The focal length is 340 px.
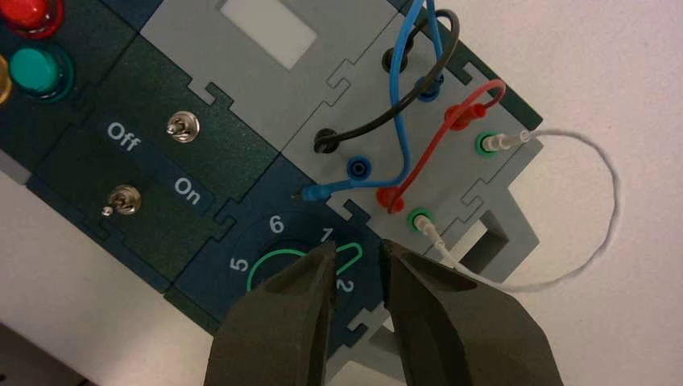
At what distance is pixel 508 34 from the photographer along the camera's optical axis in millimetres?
263

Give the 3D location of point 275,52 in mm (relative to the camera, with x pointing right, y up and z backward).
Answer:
(-33, 77, -183)

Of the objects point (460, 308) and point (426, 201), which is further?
point (426, 201)

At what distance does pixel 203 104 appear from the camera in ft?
0.611

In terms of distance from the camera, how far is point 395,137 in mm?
188

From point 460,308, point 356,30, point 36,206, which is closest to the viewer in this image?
point 460,308

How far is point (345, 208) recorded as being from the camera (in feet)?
0.632

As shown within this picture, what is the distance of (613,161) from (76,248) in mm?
444

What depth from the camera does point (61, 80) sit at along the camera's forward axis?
182 millimetres

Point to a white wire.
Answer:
(617, 201)

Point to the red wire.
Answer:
(436, 141)

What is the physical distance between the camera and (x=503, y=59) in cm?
26.5

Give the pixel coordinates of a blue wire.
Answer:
(395,80)

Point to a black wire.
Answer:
(378, 121)

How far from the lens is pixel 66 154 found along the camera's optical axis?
0.621 ft

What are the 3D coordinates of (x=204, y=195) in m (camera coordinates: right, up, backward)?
(-0.074, 0.000, -0.192)

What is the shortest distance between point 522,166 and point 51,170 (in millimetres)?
263

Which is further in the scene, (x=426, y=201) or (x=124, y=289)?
(x=124, y=289)

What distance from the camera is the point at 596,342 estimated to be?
0.960ft

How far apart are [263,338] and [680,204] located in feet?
1.191

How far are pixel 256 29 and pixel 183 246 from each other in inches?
5.01
